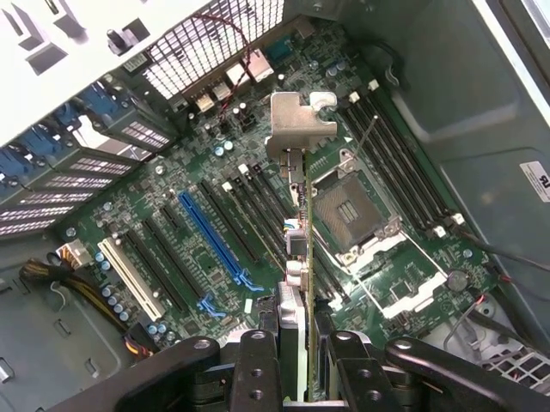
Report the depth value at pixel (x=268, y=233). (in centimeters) About 31.1 centimeters from the camera.
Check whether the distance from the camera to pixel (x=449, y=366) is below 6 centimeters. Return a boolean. false
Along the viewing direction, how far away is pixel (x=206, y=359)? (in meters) Roughly 0.097 meters.
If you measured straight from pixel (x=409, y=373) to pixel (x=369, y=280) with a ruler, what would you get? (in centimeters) About 22.8 centimeters, straight-line.
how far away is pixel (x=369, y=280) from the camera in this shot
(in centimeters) Looks like 31.9 centimeters.
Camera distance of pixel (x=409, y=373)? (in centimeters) Roughly 9.7 centimeters from the viewpoint.
